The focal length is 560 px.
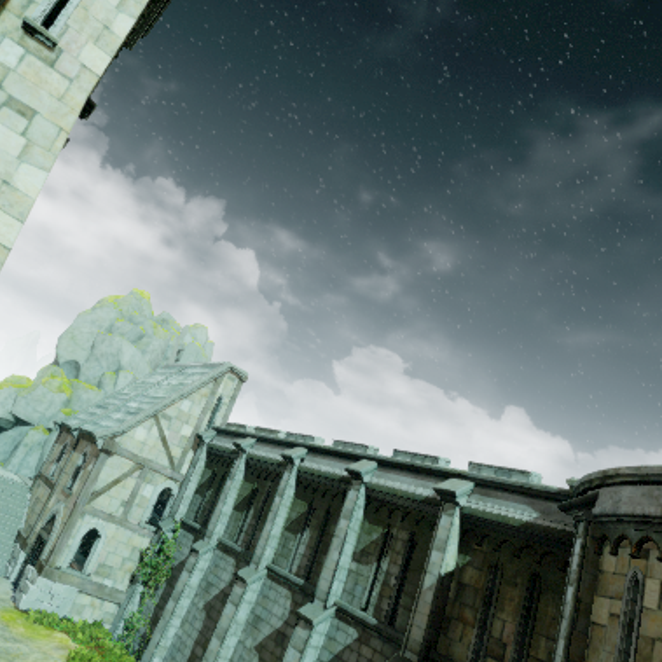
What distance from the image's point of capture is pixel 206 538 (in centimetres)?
2315

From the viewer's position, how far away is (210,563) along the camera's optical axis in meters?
22.7

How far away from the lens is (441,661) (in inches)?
568

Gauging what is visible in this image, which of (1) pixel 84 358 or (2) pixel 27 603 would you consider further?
(1) pixel 84 358

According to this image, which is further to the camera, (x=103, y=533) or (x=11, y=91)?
(x=103, y=533)

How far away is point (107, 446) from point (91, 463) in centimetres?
143

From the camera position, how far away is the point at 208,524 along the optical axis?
2350 centimetres

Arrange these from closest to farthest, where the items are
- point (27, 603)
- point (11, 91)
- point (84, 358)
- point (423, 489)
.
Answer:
point (11, 91) → point (423, 489) → point (27, 603) → point (84, 358)

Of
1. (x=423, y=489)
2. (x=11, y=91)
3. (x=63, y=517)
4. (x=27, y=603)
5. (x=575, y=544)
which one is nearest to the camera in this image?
(x=11, y=91)

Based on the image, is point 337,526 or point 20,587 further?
point 20,587

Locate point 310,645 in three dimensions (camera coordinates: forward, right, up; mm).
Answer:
(16755, -781, -9004)

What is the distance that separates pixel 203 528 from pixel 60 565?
6.34 meters

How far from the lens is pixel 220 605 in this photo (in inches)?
822

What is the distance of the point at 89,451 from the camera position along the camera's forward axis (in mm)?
25751

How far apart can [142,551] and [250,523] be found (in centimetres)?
690

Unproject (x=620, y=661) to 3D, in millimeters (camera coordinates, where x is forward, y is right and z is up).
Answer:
(10189, 4493, -5254)

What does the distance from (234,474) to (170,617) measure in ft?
19.3

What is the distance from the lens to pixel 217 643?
19102 mm

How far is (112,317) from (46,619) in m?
26.1

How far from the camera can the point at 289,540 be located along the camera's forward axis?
20.3 m

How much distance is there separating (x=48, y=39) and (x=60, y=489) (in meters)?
24.6

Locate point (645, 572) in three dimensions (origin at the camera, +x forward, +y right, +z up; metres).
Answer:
(10.43, 5.01, -3.92)

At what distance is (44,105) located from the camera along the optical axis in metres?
6.85
